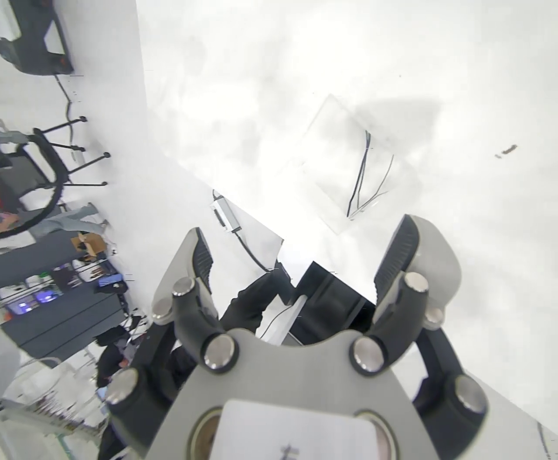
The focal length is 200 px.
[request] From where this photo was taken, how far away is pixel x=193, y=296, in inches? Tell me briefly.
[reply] The depth is 3.0 in.
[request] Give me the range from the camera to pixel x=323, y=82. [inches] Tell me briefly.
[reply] Looks like 7.5 in.
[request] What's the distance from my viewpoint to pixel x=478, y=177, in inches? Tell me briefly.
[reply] The camera is 6.2 in from pixel x=478, y=177.
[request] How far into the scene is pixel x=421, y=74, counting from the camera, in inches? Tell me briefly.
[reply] I'd estimate 6.0 in.
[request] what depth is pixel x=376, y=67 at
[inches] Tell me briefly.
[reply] Somewhere near 6.5 in.
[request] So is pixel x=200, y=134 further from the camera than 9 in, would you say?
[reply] yes
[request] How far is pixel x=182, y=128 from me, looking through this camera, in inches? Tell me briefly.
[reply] Roughly 12.7 in.
